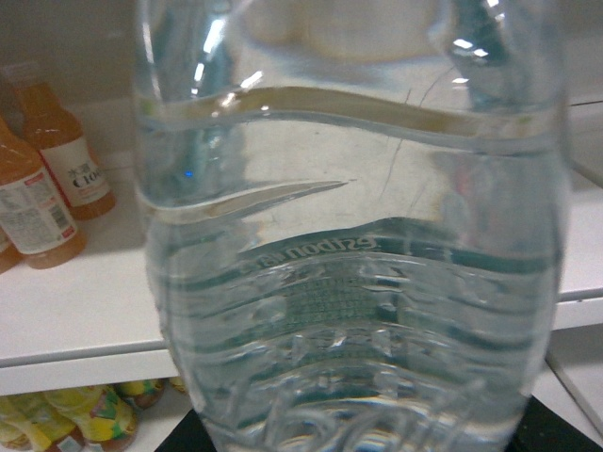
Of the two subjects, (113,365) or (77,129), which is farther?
(77,129)

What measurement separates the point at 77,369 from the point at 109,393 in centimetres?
17.9

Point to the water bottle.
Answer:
(353, 273)

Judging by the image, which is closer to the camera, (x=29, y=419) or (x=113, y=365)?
(x=113, y=365)

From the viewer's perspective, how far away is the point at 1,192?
388 millimetres

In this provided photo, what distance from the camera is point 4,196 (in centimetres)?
39.1

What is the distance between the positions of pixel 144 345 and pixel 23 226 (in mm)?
223

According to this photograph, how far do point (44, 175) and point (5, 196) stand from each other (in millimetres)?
42

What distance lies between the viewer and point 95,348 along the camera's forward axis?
319 millimetres

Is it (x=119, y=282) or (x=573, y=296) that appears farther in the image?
(x=119, y=282)

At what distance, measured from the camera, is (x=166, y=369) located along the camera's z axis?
317 millimetres

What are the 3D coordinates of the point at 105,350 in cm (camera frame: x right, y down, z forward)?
(-17.2, 9.8, 31.8)

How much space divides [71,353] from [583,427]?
624 mm

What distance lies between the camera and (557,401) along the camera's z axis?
54.5 cm

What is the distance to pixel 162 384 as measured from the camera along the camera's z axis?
0.542 m

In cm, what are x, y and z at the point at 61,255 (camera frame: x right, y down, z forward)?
(-28.4, 2.3, 43.2)

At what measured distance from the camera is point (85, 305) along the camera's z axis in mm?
368

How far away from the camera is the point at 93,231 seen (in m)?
0.485
